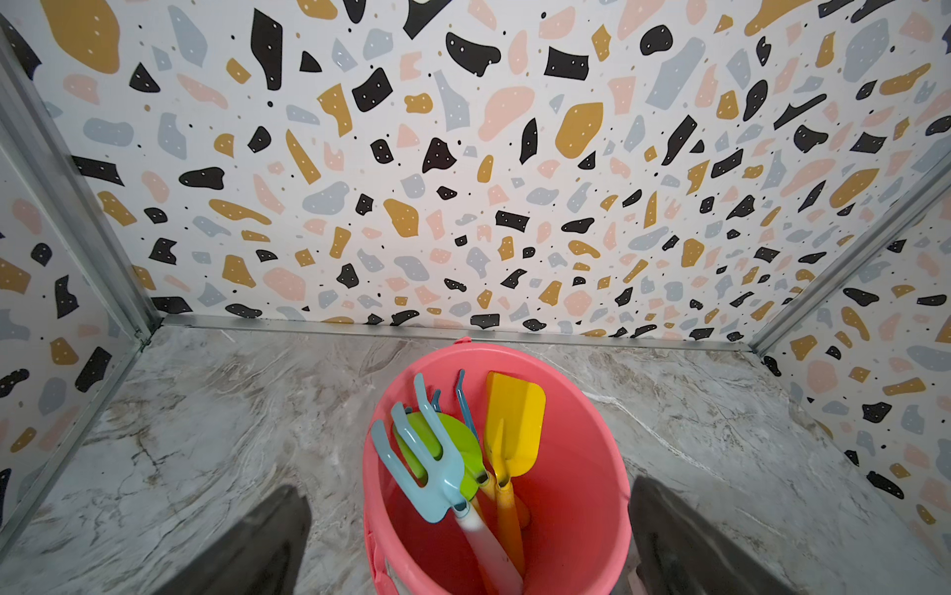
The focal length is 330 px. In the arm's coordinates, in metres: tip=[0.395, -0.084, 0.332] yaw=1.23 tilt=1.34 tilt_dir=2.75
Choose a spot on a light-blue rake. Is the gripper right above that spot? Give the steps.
Light-blue rake: pixel (426, 463)
Going straight down, the gripper lands: below the picture
Error right in the picture: about 0.001 m
Error up in the picture: about 0.090 m
Picture right, in the arm's axes = (cos(yaw), sin(yaw)) = (cos(1.23), sin(1.23)) = (0.334, 0.942)
Picture up, in the arm's axes = (-sin(yaw), cos(yaw)) = (-0.942, 0.334)
Move = error right * picture right + error up * picture up = 0.001 * (0.334, 0.942) + 0.090 * (-0.942, 0.334) = (-0.084, 0.031) m
New position = tip + move = (0.395, -0.084) + (-0.084, 0.031) = (0.311, -0.053) m
Length of the move = sqrt((-0.084)^2 + 0.031^2) = 0.090 m
Lined up (within 0.02 m)? 0.090 >= 0.02, so no
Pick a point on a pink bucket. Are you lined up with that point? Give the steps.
Pink bucket: pixel (576, 490)
Going straight down, the gripper lands: below the picture
Error right in the picture: about 0.146 m
Error up in the picture: about 0.096 m
Picture right, in the arm's axes = (cos(yaw), sin(yaw)) = (cos(1.23), sin(1.23)) = (0.334, 0.942)
Picture up, in the arm's axes = (-sin(yaw), cos(yaw)) = (-0.942, 0.334)
Move = error right * picture right + error up * picture up = 0.146 * (0.334, 0.942) + 0.096 * (-0.942, 0.334) = (-0.042, 0.170) m
New position = tip + move = (0.395, -0.084) + (-0.042, 0.170) = (0.353, 0.086) m
Length of the move = sqrt((-0.042)^2 + 0.170^2) = 0.175 m
Lined up (within 0.02 m)? 0.175 >= 0.02, so no
